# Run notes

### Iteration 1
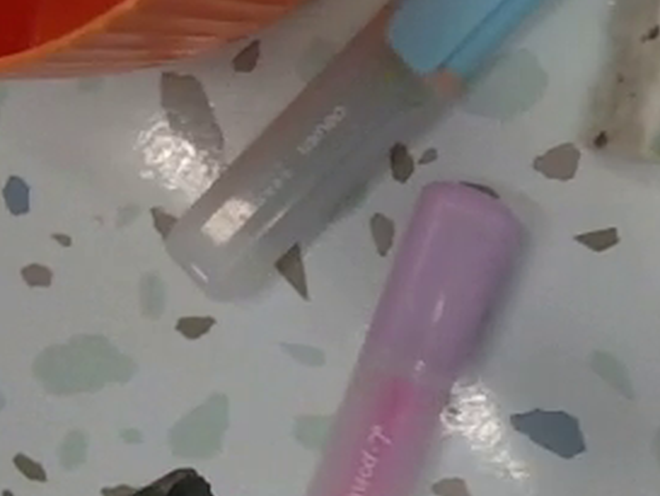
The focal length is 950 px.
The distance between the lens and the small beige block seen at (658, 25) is 20 centimeters.
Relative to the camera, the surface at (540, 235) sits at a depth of 23 centimeters.

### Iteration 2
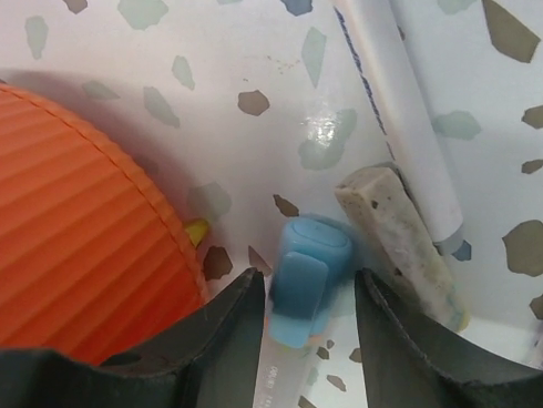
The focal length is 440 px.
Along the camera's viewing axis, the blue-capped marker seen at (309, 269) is 13 centimeters out.
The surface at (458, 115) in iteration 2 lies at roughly 11 centimeters from the camera.

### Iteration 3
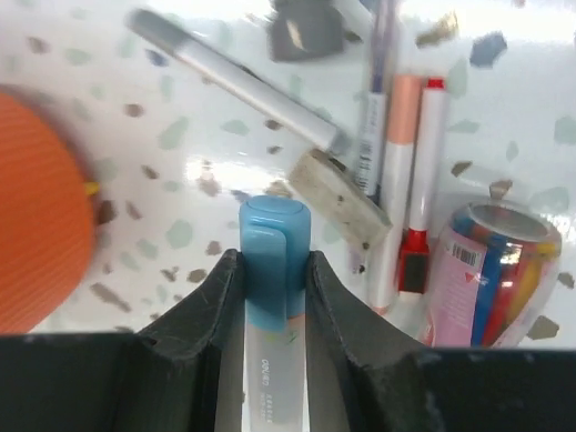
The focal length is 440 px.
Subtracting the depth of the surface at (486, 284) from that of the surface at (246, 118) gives 5 centimeters.
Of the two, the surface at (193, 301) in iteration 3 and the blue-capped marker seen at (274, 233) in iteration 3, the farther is the blue-capped marker seen at (274, 233) in iteration 3.

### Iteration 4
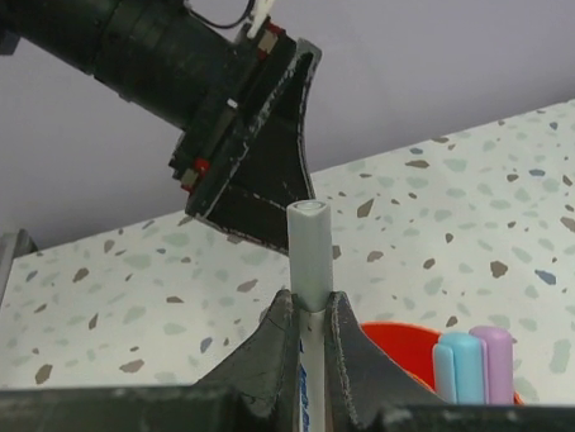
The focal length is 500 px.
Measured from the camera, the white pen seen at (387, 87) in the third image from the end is 11 centimeters away.
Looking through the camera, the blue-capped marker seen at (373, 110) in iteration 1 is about 22 centimeters away.

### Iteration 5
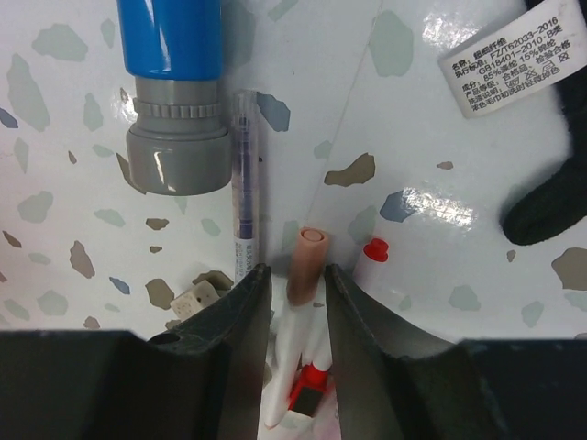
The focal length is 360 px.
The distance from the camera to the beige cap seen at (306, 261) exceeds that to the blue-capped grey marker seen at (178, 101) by 4 centimeters.

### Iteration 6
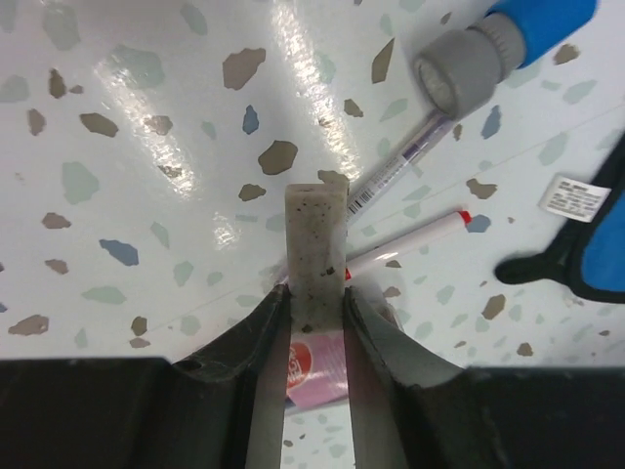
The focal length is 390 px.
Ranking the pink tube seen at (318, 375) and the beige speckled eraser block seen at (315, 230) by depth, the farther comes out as the pink tube.
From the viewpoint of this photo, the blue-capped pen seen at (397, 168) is 19 centimeters away.
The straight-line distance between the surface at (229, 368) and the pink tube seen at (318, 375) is 14 centimeters.
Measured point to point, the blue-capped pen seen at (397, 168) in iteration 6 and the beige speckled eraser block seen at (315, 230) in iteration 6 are 8 centimeters apart.
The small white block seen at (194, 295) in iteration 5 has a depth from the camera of 17 centimeters.
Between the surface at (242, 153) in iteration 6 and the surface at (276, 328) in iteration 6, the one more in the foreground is the surface at (276, 328) in iteration 6.
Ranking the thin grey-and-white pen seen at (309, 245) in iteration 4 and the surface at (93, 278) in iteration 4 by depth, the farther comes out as the surface at (93, 278) in iteration 4.
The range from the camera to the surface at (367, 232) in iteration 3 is 20 centimeters.
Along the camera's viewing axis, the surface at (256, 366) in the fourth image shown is 9 centimeters out.
